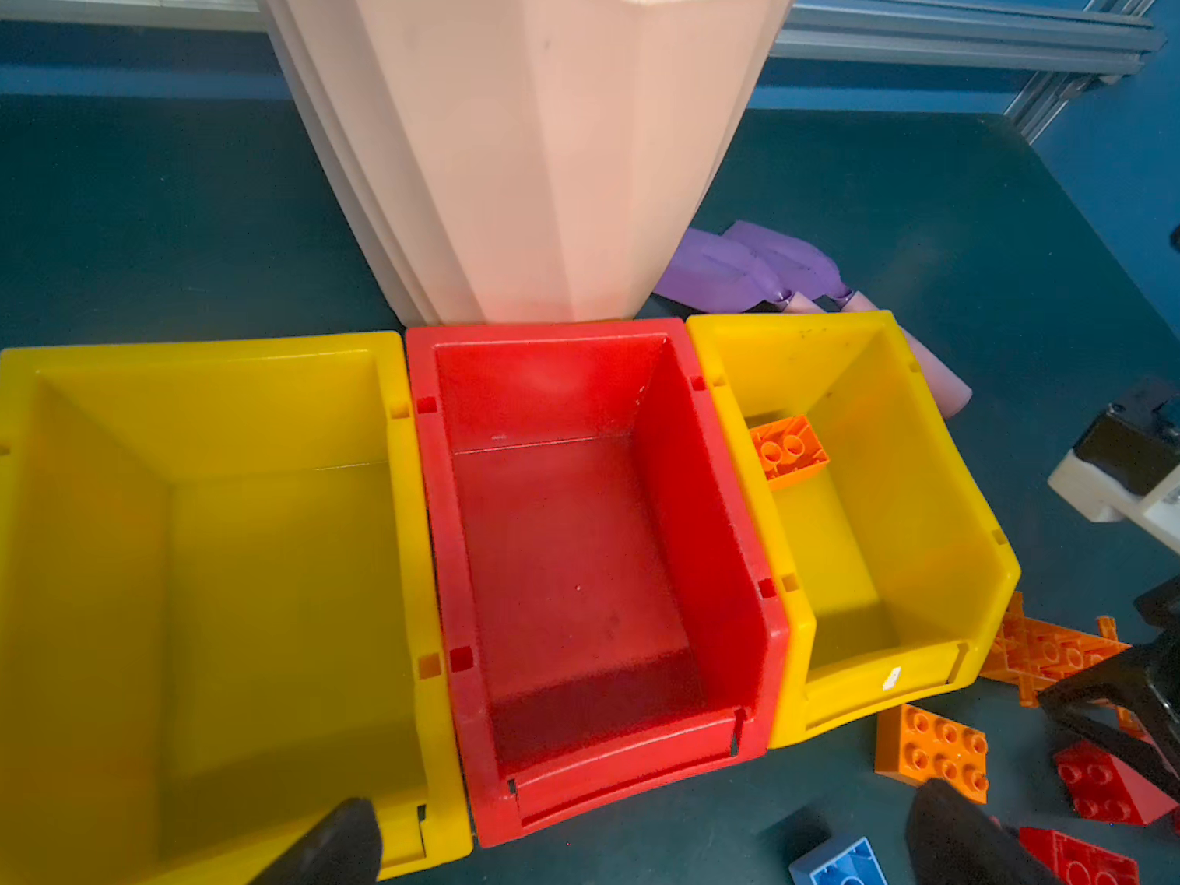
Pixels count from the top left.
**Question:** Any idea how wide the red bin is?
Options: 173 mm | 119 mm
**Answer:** 119 mm

